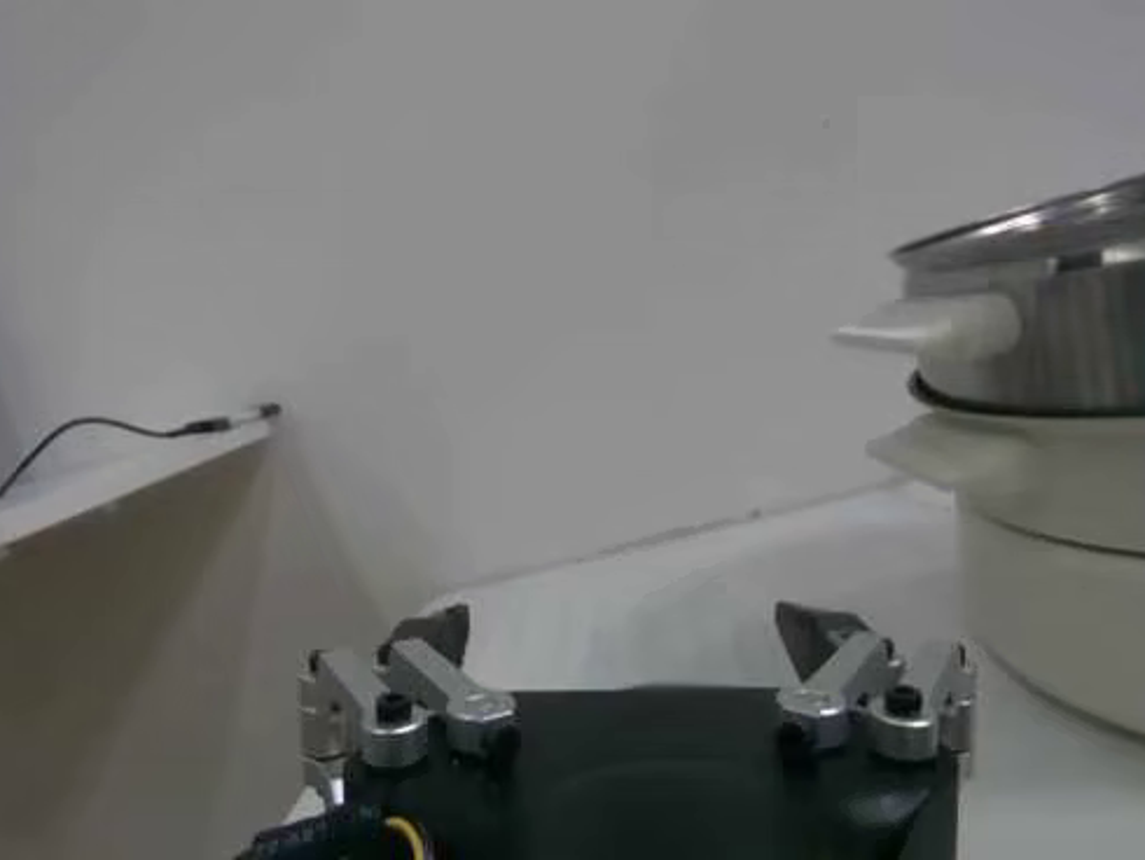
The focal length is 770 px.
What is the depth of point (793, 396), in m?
0.696
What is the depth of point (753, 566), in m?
0.611
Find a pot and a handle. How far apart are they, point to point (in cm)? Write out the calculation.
Pot: at (1125, 300), depth ≈ 26.9 cm
Handle: at (959, 326), depth ≈ 30.9 cm
Offset in the image plane ≈ 4.0 cm
Depth offset = 30.9 - 26.9 = 4.0 cm
Distance = √(offset in the image plane² + depth offset²) = √(4.0² + 4.0²) = 5.7 cm
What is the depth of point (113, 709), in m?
0.834
